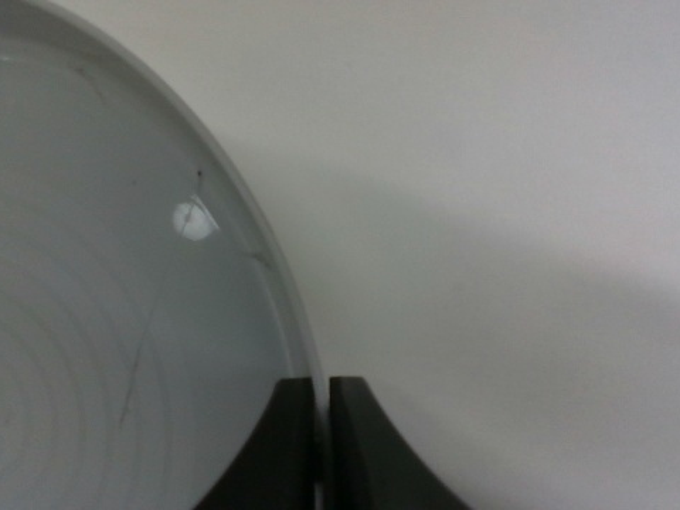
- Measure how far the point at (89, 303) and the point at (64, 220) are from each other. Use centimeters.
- 1.8 cm.
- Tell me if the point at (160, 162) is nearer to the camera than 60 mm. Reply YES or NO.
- NO.
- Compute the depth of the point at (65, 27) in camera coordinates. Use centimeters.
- 17.4 cm.
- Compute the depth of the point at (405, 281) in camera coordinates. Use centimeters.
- 15.7 cm.
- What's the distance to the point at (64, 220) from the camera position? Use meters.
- 0.130 m.
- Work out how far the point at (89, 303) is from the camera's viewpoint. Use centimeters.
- 13.1 cm.
